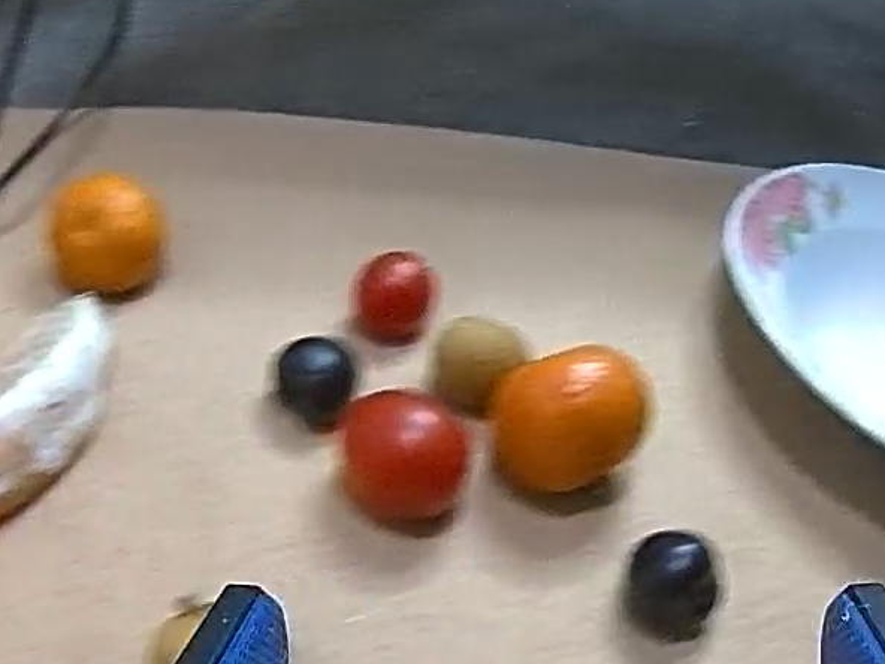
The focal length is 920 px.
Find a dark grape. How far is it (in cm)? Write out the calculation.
Pixel: (671, 585)
Endpoints: (624, 573), (721, 598)
Apparent span = √((721 - 624)² + (598 - 573)²) = 100 px
True span ≈ 2.4 cm
Distance from the camera = focal length × true span / apparent span = 920 × 2.4 / 100 = 22.1 cm
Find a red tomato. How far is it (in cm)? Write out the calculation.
Pixel: (402, 455)
Endpoints: (385, 526), (419, 391)
Apparent span = √((419 - 385)² + (526 - 391)²) = 139 px
True span ≈ 3.3 cm
Distance from the camera = focal length × true span / apparent span = 920 × 3.3 / 139 = 21.8 cm
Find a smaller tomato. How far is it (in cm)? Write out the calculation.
Pixel: (395, 293)
Endpoints: (394, 251), (394, 343)
Apparent span = 343 - 251 = 92 px
True span ≈ 2.6 cm
Distance from the camera = focal length × true span / apparent span = 920 × 2.6 / 92 = 26.0 cm
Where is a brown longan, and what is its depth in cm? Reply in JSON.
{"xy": [480, 361], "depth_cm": 24.4}
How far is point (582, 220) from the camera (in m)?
0.334
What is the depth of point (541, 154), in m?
0.362
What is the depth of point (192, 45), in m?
0.317
